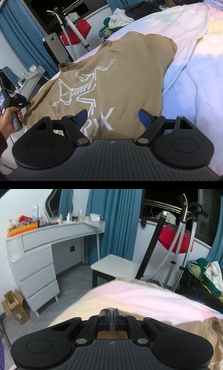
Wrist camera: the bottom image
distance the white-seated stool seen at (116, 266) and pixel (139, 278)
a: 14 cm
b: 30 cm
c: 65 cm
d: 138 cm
b: 30 cm
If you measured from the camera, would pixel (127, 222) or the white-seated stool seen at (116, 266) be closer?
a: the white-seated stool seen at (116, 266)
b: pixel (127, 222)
a: the white-seated stool seen at (116, 266)
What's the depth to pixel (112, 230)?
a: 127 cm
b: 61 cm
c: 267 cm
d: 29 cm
a: 127 cm
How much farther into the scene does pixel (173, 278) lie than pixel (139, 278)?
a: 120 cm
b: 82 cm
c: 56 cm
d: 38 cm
c: 56 cm
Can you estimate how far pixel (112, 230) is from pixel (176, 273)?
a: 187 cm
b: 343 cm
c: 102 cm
c: 102 cm
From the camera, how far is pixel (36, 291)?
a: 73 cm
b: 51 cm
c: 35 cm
a: 73 cm
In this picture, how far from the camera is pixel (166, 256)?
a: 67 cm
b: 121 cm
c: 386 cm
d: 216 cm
a: 67 cm
